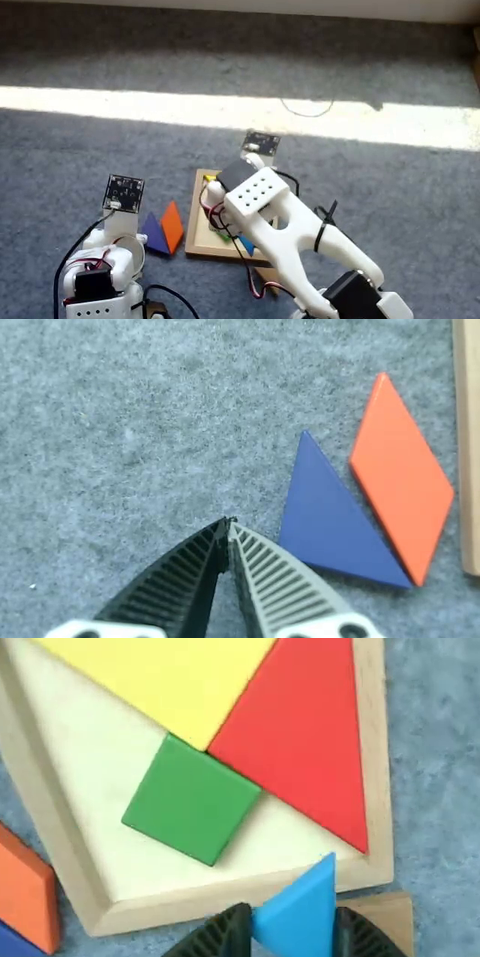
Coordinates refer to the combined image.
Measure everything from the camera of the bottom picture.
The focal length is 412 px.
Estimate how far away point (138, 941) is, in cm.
17.0
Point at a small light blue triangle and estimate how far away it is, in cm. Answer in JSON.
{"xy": [301, 913], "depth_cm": 11.9}
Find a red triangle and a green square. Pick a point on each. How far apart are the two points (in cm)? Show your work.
Red triangle: at (304, 731), depth ≈ 12.9 cm
Green square: at (192, 801), depth ≈ 13.6 cm
Difference in the image plane ≈ 4.2 cm
Depth difference = 13.6 − 12.9 = 0.7 cm
Total distance = √(difference in the image plane² + depth difference²) = √(4.2² + 0.7²) = 4.3 cm
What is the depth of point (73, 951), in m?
0.17
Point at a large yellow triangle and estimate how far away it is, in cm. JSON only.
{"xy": [168, 659], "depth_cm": 11.7}
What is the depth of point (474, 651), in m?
0.13
